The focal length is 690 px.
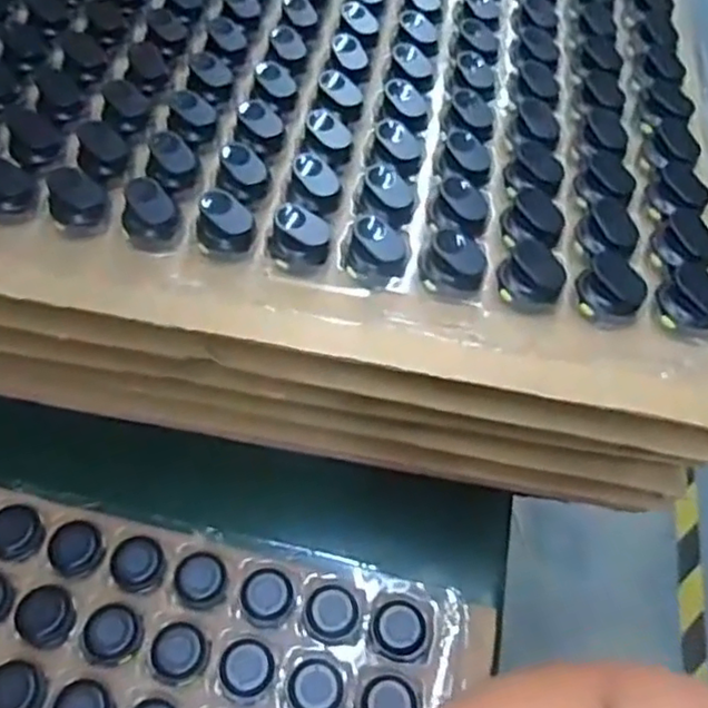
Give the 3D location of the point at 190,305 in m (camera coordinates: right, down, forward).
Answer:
(-0.077, -0.022, 0.318)

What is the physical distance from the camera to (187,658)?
0.339 metres

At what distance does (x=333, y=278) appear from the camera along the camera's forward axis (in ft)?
1.088

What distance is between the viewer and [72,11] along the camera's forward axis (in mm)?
422

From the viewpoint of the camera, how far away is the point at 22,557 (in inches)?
14.31

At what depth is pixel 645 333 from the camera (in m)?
0.329

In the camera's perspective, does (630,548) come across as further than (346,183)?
Yes

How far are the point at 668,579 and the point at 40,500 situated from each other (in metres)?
1.055

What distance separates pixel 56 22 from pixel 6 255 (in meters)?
0.179

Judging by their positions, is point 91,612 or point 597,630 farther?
point 597,630

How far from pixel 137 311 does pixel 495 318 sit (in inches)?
6.56

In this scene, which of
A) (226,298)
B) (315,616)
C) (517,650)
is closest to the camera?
(226,298)

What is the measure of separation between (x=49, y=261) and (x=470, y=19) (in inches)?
11.95

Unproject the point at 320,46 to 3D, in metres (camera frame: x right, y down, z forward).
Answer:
(-0.022, -0.187, 0.426)

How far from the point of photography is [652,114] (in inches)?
16.22

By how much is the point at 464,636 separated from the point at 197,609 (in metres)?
0.144

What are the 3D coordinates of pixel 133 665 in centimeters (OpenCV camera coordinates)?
(-11.4, 16.0, 34.1)

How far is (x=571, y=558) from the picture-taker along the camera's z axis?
1.132 metres

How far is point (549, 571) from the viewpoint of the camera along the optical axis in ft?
3.705

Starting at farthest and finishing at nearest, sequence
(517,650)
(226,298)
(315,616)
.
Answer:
(517,650), (315,616), (226,298)

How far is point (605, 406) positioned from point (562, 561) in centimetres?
90.6

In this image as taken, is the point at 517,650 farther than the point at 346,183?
Yes

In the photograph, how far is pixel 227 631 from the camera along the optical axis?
1.166ft
